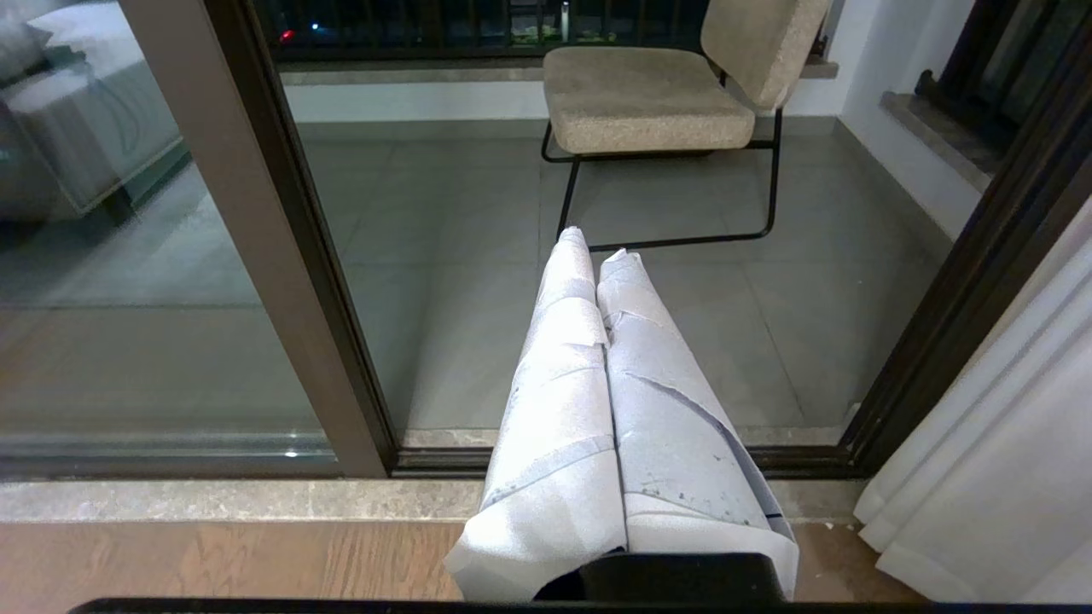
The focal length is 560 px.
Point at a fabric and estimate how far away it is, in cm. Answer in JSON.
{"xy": [635, 99], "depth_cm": 148.9}
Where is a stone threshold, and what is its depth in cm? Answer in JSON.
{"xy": [176, 500], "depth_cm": 104.4}
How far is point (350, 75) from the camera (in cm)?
208.2
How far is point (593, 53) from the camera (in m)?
1.765
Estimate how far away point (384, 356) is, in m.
1.380
